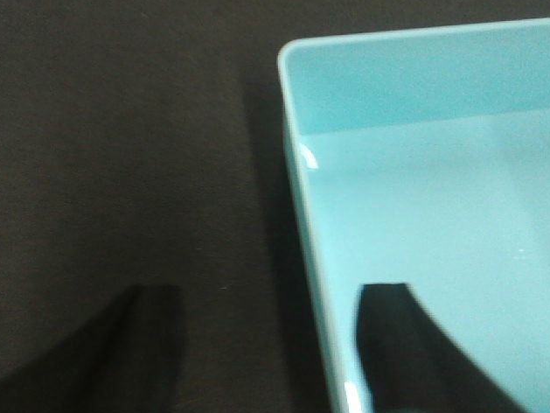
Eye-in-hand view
sensor-to-spot at (128, 261) distance = 29.3 cm.
sensor-to-spot at (268, 167) distance = 31.8 cm.
sensor-to-spot at (218, 206) distance = 30.7 cm.
sensor-to-spot at (445, 292) distance = 30.2 cm.
